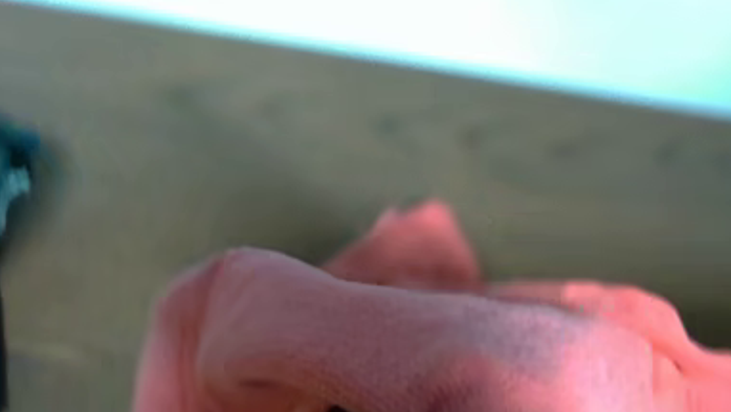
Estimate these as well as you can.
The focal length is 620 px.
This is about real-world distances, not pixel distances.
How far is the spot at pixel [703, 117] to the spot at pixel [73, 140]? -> Approximately 71.5 centimeters.
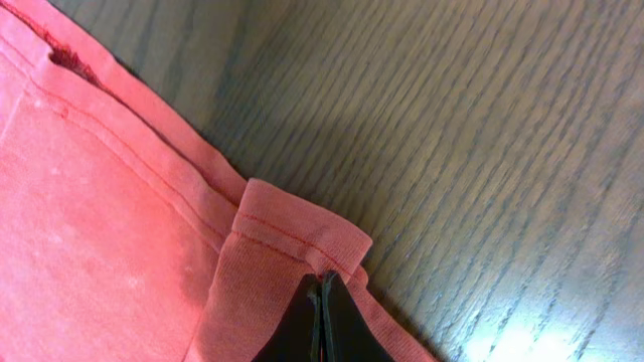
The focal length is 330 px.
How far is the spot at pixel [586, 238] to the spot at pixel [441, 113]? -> Approximately 6.2 centimeters.
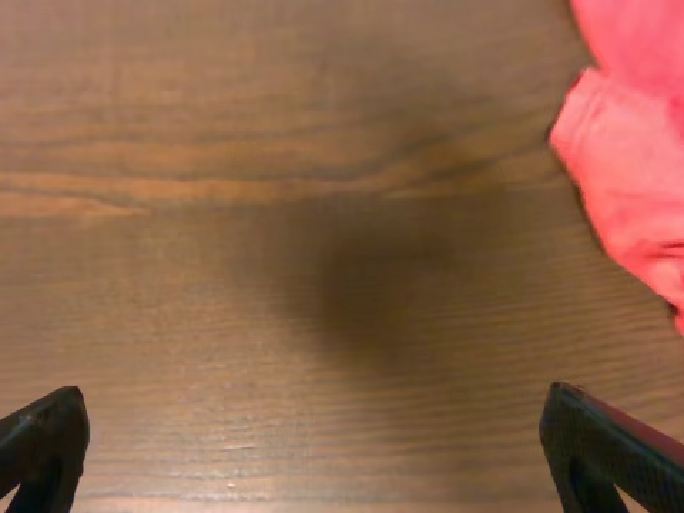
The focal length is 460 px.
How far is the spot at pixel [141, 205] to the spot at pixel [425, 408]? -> Approximately 19.7 centimeters.
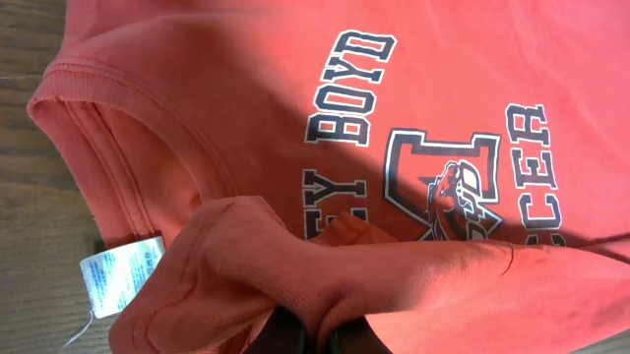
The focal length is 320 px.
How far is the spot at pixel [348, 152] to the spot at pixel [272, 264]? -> Approximately 13.9 centimeters.
